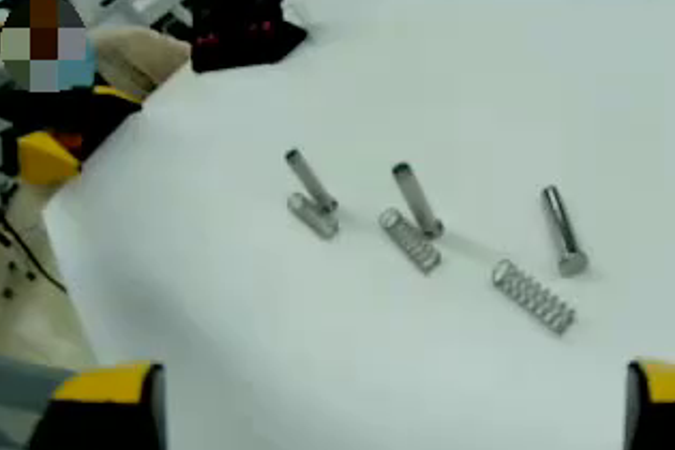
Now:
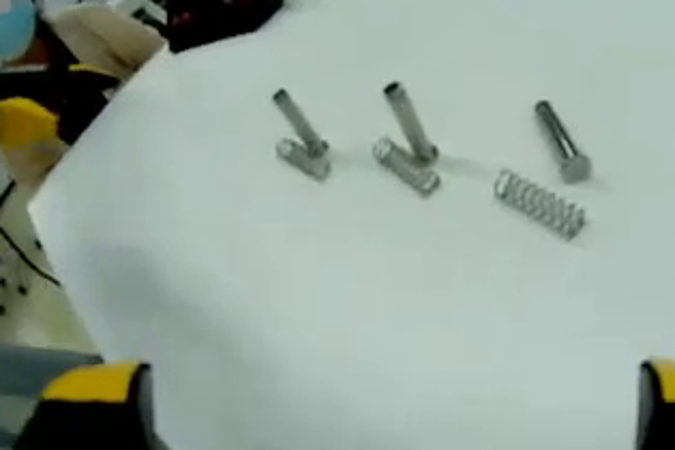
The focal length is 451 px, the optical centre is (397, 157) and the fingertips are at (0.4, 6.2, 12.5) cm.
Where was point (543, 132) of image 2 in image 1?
[546, 219]
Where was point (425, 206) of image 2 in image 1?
[425, 283]
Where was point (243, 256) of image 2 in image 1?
[249, 307]
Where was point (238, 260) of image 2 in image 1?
[245, 311]
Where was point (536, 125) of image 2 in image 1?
[541, 211]
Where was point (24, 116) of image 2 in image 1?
[46, 157]
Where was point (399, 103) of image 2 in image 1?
[407, 183]
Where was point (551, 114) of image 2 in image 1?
[557, 202]
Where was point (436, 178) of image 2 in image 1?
[437, 256]
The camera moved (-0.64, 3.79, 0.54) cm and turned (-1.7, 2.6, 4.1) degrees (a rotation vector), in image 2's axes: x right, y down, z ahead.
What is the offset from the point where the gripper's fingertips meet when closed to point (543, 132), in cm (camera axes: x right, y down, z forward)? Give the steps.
In image 1: (546, 219)
Lens distortion: small
Corrected for the turn = (546, 219) rotated by (1.7, -2.6, -4.1) degrees = (527, 195)
Shift in y = 195 − 132 = 63 px
Pixels from centre = 195 − 157 = 38 px
Depth = (focal length × move down − pixels from centre × move ahead) ÷ shift = (451 × 3.79 − 38 × 0.54) ÷ 63 = (1709.29 − 20.52) ÷ 63 = 1688.77 ÷ 63 = 26.8 cm
Right of the camera ≈ 9.0 cm
Down from the camera ≈ -1.6 cm
From the fingertips = (right, down, depth) − fingertips = (9.0, -1.6, 26.8) − (0.4, 6.2, 12.5) = (8.6, -7.8, 14.3) cm
Between the fingers? no
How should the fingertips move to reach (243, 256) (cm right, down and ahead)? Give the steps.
In image 1: (249, 307)
Lens distortion: too large to triangulate
Depth ≈ 28.9 cm
Right of the camera ≈ -10.5 cm
Down from the camera ≈ 6.7 cm
From the fingertips = (right, down, depth) − fingertips = (-10.5, 6.7, 28.9) − (0.4, 6.2, 12.5) = (-10.9, 0.5, 16.4) cm
Between the fingers? no
